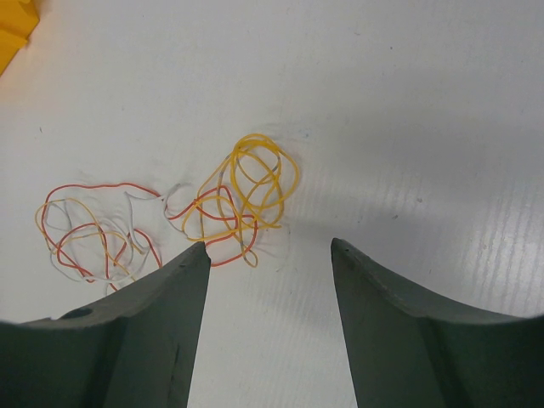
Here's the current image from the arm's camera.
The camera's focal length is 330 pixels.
How far in front of the end effector tip, along its axis, is the yellow bin at 19,19 in centimetres? Number only.
30.0
Is the yellow bin at 19,19 positioned to the left or right of the gripper in this frame?
left
